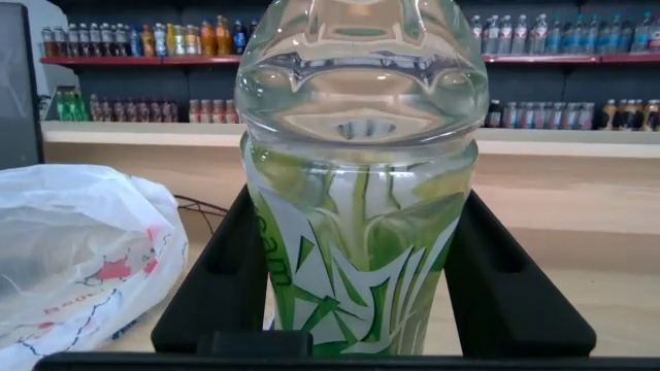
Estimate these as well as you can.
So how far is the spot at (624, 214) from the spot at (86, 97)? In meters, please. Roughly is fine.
2.47 meters.
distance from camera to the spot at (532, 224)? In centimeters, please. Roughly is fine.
60 centimeters.
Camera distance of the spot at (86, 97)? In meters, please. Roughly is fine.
1.98 meters.
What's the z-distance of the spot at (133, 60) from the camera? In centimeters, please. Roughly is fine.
175 centimeters.
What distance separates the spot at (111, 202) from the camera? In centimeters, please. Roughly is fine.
48 centimeters.
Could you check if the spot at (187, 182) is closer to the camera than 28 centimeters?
No.
